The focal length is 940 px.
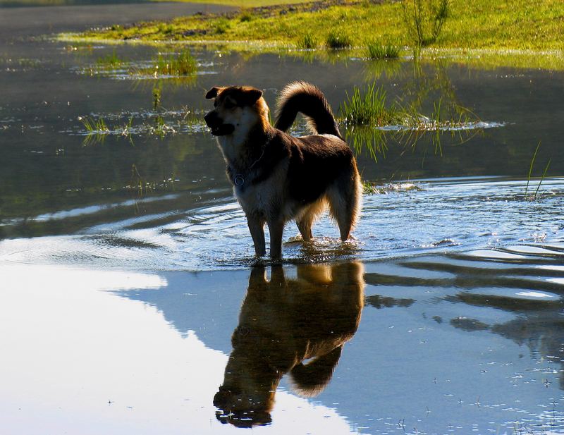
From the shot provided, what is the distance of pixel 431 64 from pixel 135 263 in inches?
635

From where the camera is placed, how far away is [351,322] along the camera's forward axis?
5.53 m

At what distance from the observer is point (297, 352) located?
16.3 ft

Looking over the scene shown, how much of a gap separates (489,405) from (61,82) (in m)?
18.8

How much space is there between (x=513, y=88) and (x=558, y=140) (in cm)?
556

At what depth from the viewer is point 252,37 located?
3441 cm

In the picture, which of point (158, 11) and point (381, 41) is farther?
point (158, 11)

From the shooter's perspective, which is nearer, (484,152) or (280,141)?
(280,141)

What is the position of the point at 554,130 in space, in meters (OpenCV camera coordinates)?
(3.83, -1.23, 13.15)

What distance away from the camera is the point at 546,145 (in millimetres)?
12141

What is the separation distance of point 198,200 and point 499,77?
11369 mm

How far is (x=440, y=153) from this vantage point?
1205 cm

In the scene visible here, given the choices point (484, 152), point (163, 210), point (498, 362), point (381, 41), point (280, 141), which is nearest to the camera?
point (498, 362)

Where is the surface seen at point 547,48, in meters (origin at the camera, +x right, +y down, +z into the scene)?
(6.92, -4.39, 24.39)

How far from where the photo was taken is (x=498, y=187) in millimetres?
9859

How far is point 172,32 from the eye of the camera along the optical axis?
37625 mm

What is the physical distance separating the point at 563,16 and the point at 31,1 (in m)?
49.5

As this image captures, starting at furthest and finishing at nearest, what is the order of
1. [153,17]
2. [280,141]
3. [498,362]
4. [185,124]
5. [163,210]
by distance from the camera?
[153,17] > [185,124] > [163,210] > [280,141] > [498,362]

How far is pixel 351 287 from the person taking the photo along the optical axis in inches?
253

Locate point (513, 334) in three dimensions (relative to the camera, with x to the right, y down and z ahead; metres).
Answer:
(1.28, 0.64, 5.15)

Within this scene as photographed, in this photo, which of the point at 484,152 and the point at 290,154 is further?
the point at 484,152

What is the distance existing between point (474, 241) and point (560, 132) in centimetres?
587

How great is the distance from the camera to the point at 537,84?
17.9 meters
